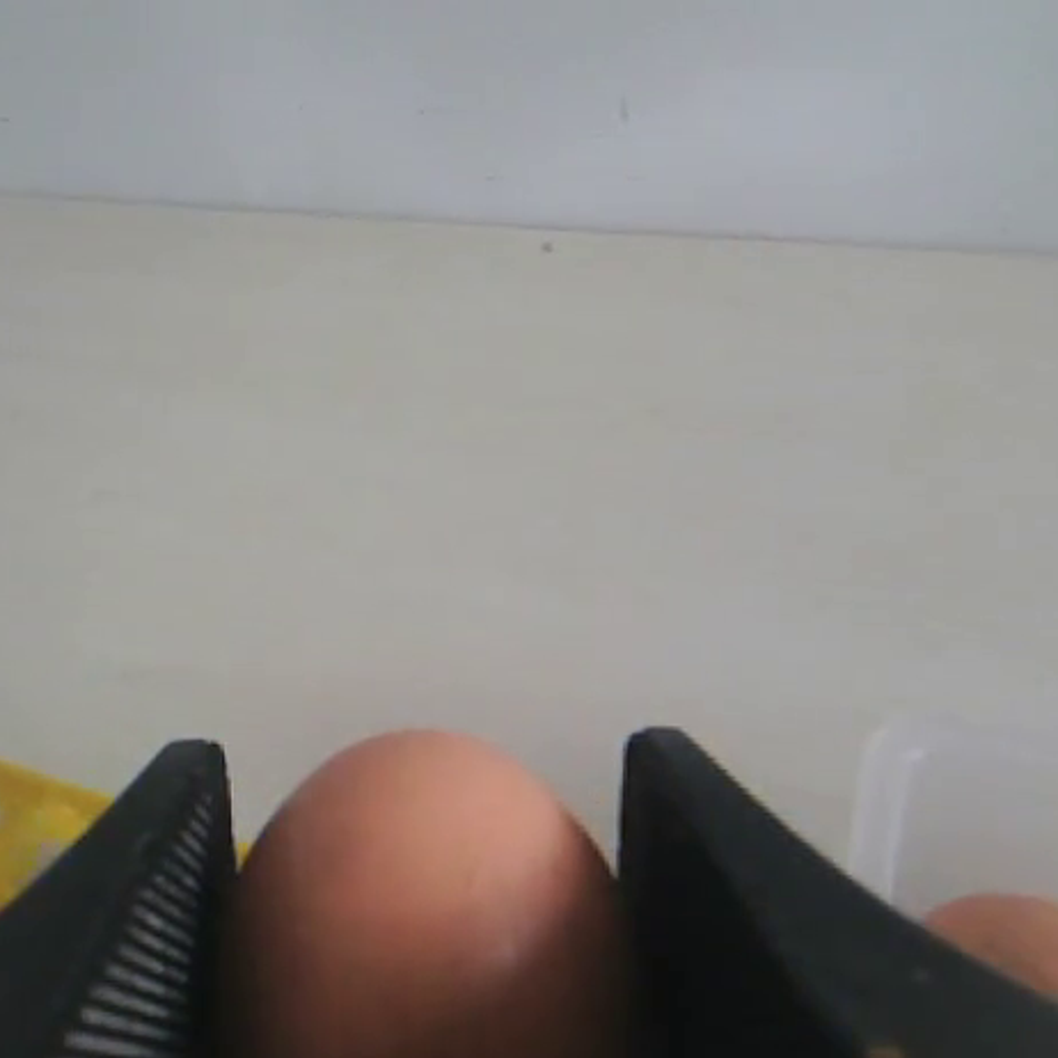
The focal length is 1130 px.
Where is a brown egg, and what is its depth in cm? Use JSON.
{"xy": [424, 937], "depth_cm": 9.3}
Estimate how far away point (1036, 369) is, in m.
0.31
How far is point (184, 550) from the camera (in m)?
0.31
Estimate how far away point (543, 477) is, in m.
0.31
